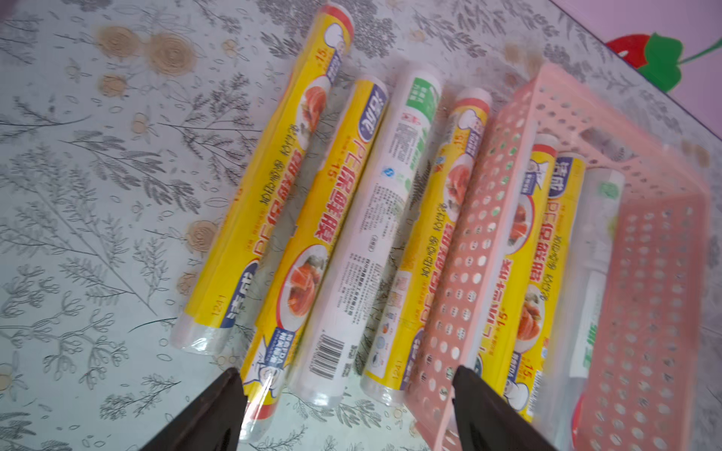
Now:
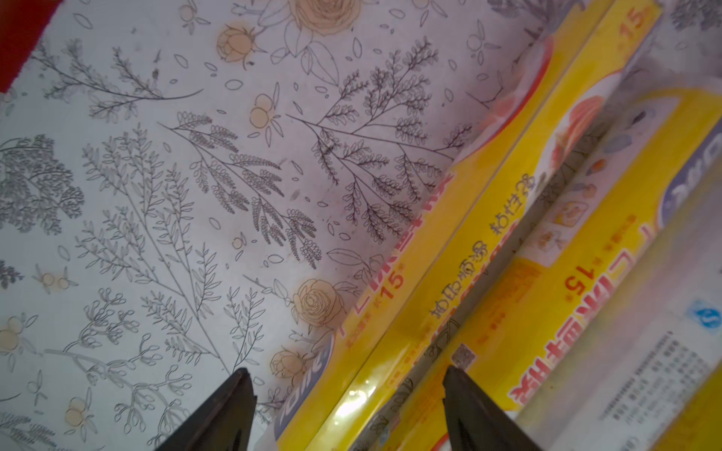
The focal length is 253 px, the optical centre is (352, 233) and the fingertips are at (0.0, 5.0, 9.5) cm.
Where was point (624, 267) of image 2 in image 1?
[352, 159]
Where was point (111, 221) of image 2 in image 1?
[23, 214]
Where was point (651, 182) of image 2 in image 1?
[352, 120]
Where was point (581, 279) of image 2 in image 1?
[334, 170]
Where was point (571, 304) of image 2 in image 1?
[332, 182]
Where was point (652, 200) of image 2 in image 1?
[354, 128]
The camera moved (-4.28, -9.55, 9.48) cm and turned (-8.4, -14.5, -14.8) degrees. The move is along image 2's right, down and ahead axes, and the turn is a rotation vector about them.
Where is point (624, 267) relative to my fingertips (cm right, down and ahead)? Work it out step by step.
In image 1: (352, 159)
Lens distortion: small
Without the rotation = (352, 159) rotated by (8.4, 14.5, 14.8) degrees = (445, 124)
Disparity in x = 445 - 624 = -179 px
Pixels from centre = 445 - 352 = 93 px
Depth = (focal length · move right - pixels from centre · move ahead) / disparity = (253 · (-4.28) - 93 · 9.48) / (-179) = (-1082.84 - 881.64) / (-179) = -1964.48 / (-179) = 11.0 cm
Right of the camera ≈ 11.9 cm
Down from the camera ≈ 1.3 cm
From the fingertips = (right, down, depth) - fingertips = (11.9, 1.3, 11.0) - (0.0, 5.0, 9.5) = (11.9, -3.7, 1.5) cm
Would closing now pinch that exact spot? no
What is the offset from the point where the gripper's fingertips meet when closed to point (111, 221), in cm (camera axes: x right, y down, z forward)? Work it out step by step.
In image 1: (23, 214)
Lens distortion: small
Without the rotation = (23, 214) rotated by (8.4, 14.5, 14.8) degrees = (162, 124)
Disparity in y = 124 - 221 = -97 px
Pixels from centre = 124 - 233 = -109 px
Depth = (focal length · move down - pixels from centre · move ahead) / disparity = (253 · (-9.55) - (-109) · 9.48) / (-97) = (-2416.15 - (-1033.32)) / (-97) = -1382.83 / (-97) = 14.3 cm
Right of the camera = (x - centre x) · depth / focal length = (111 - 352) · 14.3 / 253 = -13.6 cm
Down from the camera = (y - centre y) · depth / focal length = (221 - 233) · 14.3 / 253 = -0.7 cm
From the fingertips = (right, down, depth) - fingertips = (-13.6, -0.7, 14.3) - (0.0, 5.0, 9.5) = (-13.6, -5.7, 4.8) cm
Would closing now pinch that exact spot? no
